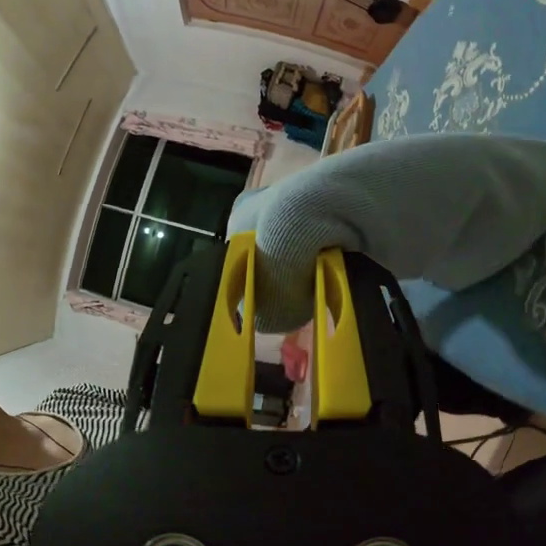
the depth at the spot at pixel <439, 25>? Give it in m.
Approx. 0.538 meters.

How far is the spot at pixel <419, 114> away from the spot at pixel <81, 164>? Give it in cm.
Approx. 426.6 centimeters.

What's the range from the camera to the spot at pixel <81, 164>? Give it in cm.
Approx. 329.3 centimeters.

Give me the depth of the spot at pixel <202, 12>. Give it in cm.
Approx. 234.9 centimeters.

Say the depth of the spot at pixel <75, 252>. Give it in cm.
Approx. 363.1 centimeters.

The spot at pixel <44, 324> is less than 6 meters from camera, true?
Yes.

